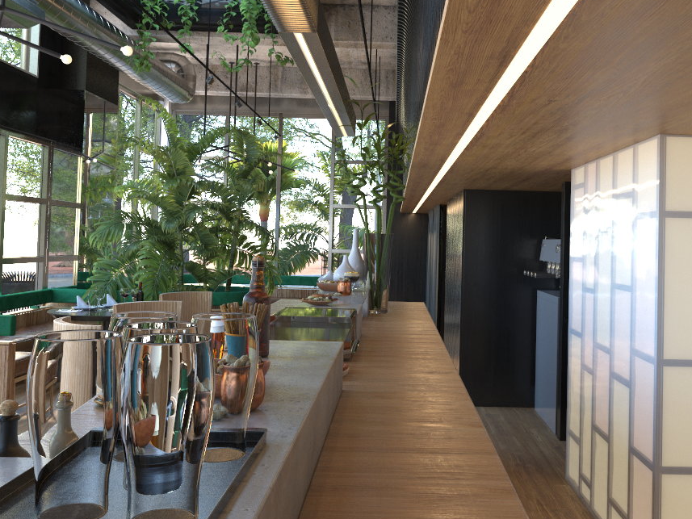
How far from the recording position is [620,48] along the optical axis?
173 cm

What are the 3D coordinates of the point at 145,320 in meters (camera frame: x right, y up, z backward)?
(-0.28, -0.08, -1.06)

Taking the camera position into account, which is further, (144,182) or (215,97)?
(215,97)

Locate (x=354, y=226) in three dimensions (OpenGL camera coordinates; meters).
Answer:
(0.17, 0.61, -13.08)

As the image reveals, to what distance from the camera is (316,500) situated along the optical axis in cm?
135

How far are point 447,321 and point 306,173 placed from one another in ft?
18.8

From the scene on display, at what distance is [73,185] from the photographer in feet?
29.7

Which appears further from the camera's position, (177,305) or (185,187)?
(185,187)

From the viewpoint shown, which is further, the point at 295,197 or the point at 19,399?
the point at 295,197

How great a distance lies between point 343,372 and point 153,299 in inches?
255

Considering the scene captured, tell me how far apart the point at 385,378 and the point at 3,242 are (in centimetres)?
680

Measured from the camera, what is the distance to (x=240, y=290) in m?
9.92

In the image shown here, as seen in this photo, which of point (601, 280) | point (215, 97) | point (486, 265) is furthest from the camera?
point (215, 97)

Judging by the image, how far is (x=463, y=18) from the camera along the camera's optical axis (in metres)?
1.56

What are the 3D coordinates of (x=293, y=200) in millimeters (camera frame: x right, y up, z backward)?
(-947, 1078, -13141)

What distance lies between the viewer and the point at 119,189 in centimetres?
1013

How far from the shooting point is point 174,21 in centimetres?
856

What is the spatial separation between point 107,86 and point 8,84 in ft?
6.27

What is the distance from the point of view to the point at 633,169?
3378 millimetres

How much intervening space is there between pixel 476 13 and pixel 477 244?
5.24 metres

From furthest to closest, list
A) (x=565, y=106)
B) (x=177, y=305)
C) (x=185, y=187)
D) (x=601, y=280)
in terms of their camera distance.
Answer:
1. (x=185, y=187)
2. (x=177, y=305)
3. (x=601, y=280)
4. (x=565, y=106)

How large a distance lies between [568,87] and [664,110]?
1.78ft

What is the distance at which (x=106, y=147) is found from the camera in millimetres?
9713
